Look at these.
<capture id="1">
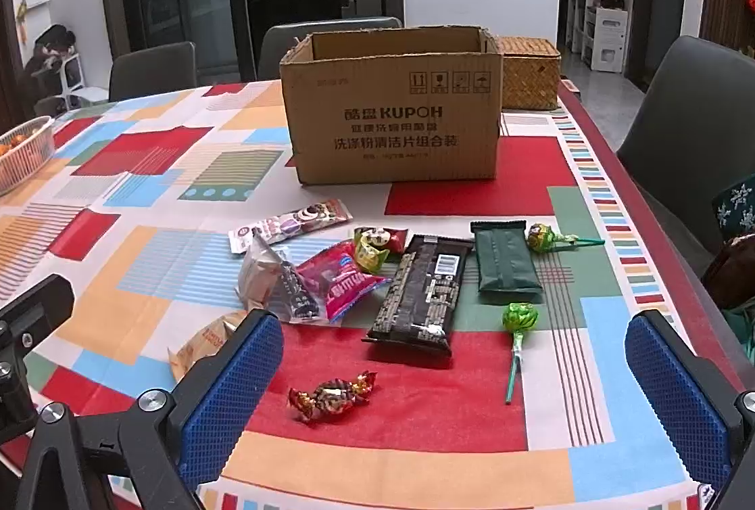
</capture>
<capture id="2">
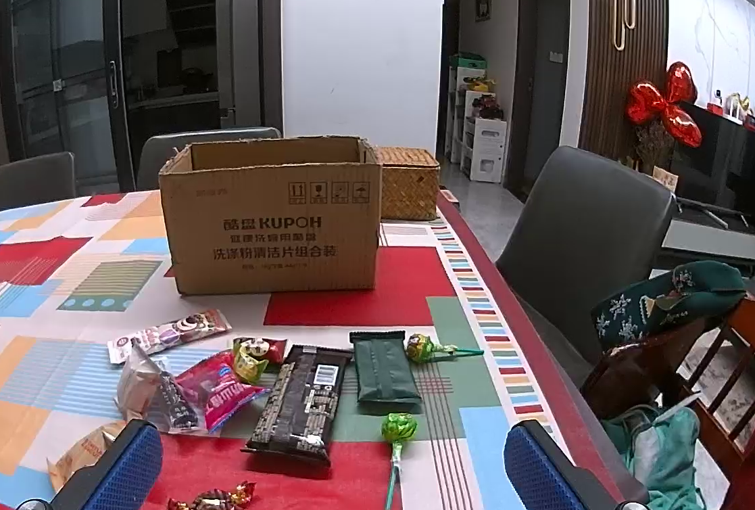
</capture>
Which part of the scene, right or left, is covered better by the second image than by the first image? right
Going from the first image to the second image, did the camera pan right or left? right
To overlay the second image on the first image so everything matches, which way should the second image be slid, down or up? up
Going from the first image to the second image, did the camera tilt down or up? up
